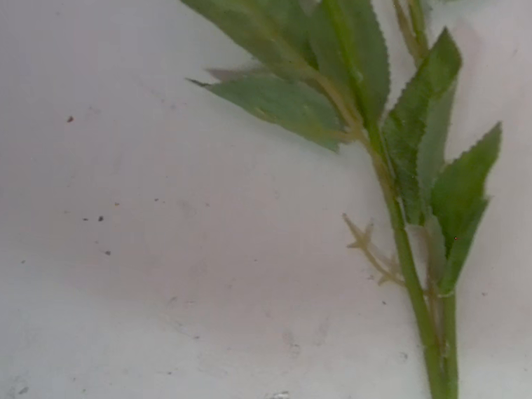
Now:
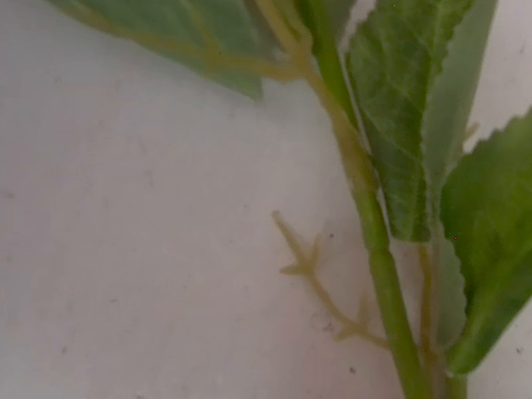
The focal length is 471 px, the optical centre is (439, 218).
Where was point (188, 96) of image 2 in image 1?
[297, 151]
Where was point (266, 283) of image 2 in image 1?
[336, 251]
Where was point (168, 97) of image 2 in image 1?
[287, 151]
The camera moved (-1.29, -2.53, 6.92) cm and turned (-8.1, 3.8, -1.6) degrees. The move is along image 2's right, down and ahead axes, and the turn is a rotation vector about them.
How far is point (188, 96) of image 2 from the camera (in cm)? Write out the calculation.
Same point in image 1: (297, 151)
Lens distortion: small, but non-square pixels can throw off triangulation
Depth: about 8.8 cm
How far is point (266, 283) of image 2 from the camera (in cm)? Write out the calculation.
Same point in image 1: (336, 251)
Lens distortion: small
Without the rotation = (336, 251) rotated by (8.1, -3.8, 1.6) degrees = (303, 181)
Shift in y = 181 - 283 = -102 px
Pixels from centre = 181 - 218 = -37 px
Depth = (focal length * move down - pixels from centre * move ahead) / shift = (471 * (-2.53) - (-37) * 6.92) / (-102) = (-1191.63 - (-256.04)) / (-102) = -935.59 / (-102) = 9.2 cm
